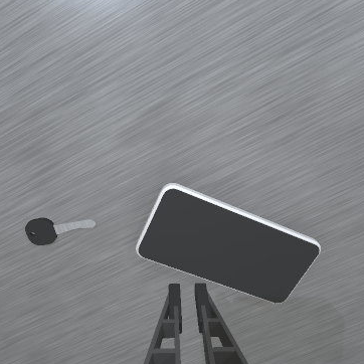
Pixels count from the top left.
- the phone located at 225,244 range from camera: 0.231 meters.
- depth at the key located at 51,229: 0.223 meters.
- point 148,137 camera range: 0.205 meters.
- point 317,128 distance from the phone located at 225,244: 0.110 meters.
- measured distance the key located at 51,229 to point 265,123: 0.179 meters.
